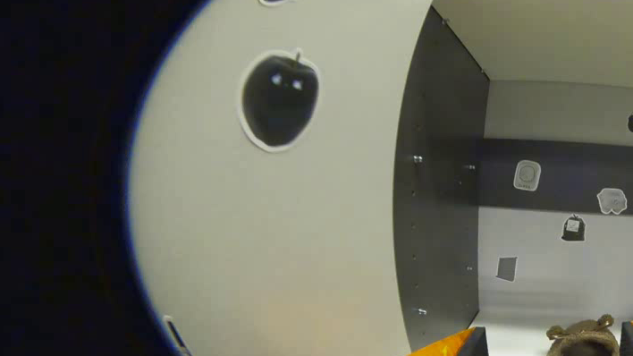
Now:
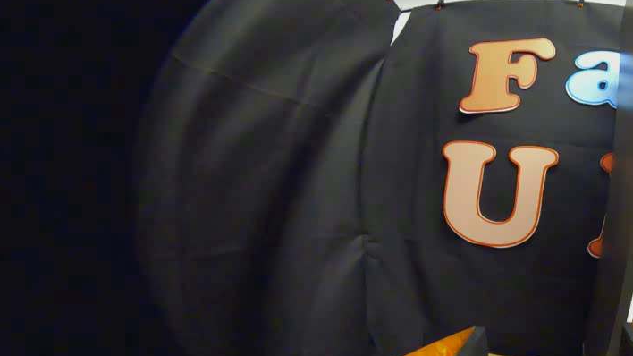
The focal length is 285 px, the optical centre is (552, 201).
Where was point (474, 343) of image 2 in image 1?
on the gripper
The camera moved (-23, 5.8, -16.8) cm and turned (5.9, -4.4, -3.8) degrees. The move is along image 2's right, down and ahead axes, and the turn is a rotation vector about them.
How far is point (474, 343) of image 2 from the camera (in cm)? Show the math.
In image 1: it moves with the camera, so can't triangulate
Depth ~ 12.6 cm
